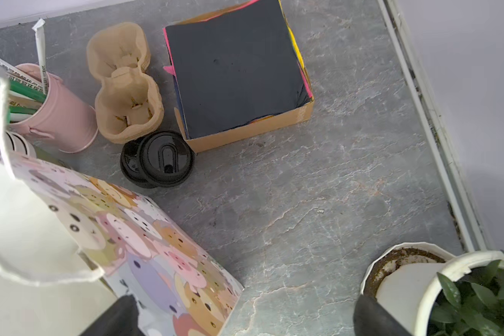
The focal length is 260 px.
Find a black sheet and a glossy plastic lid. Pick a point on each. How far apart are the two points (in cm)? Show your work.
Black sheet: at (234, 56), depth ≈ 42.3 cm
Glossy plastic lid: at (165, 152), depth ≈ 40.3 cm
Gap across the image ≈ 18.4 cm
Depth gap = 42.3 - 40.3 = 2.0 cm
Straight-line distance = sqrt(gap across the image^2 + depth gap^2) = sqrt(18.4^2 + 2.0^2) = 18.5 cm
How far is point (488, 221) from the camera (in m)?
0.389
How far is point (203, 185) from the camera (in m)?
0.426
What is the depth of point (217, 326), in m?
0.198
